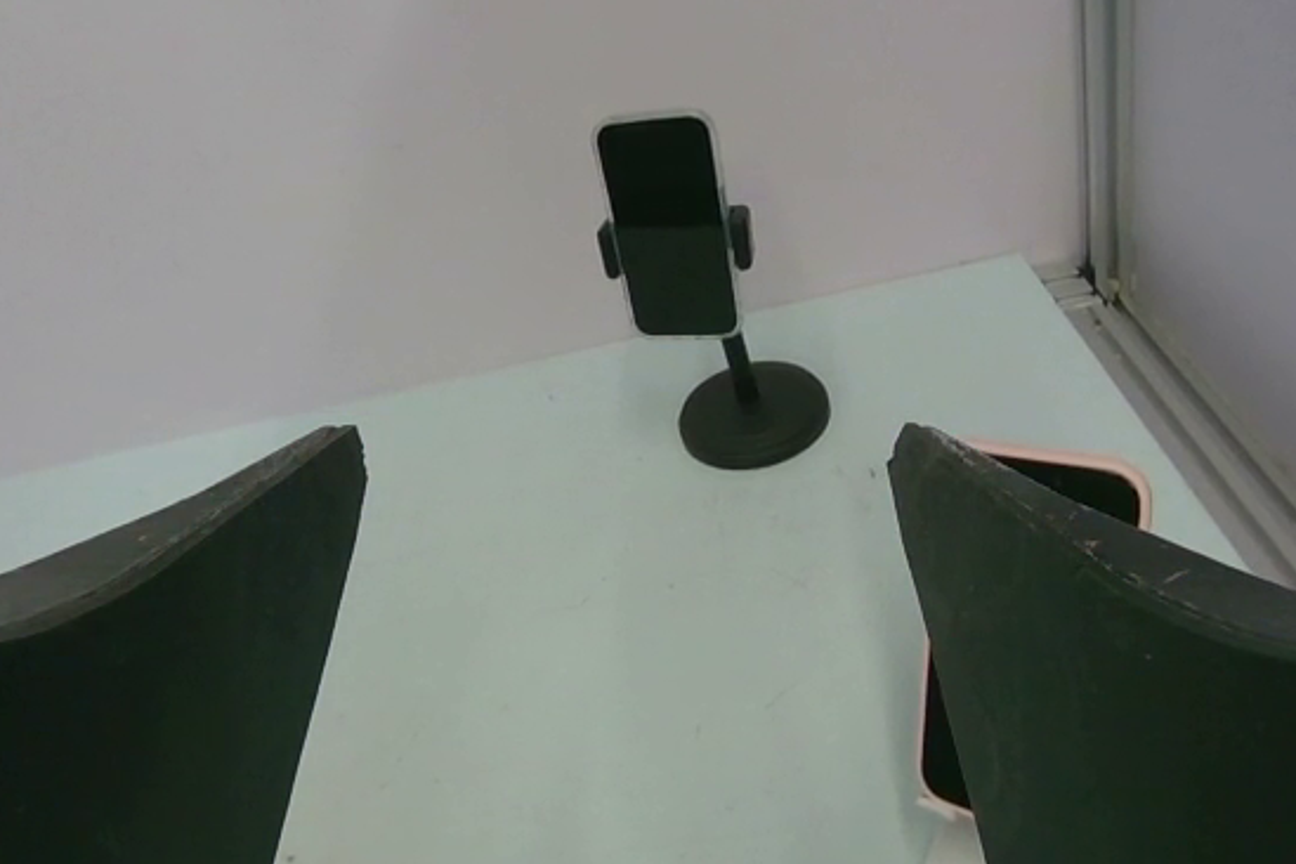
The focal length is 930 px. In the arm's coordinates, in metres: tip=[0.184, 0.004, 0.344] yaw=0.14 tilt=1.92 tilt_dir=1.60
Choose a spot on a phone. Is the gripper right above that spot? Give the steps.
Phone: pixel (659, 171)
Going straight down, the gripper lands: below the picture
Gap right in the picture ≈ -0.009 m
Gap up in the picture ≈ 0.399 m
Picture right, in the arm's axes = (cos(yaw), sin(yaw)) = (cos(0.14), sin(0.14)) = (0.990, 0.140)
Picture up, in the arm's axes = (-sin(yaw), cos(yaw)) = (-0.140, 0.990)
Move = gap right × picture right + gap up × picture up = -0.009 × (0.990, 0.140) + 0.399 × (-0.140, 0.990) = (-0.065, 0.394) m
Target = tip + move = (0.184, 0.004) + (-0.065, 0.394) = (0.119, 0.398) m
Distance to move = √((-0.065)² + 0.394²) = 0.399 m
Lined up (within 0.02 m)? 0.399 ≥ 0.02, so no
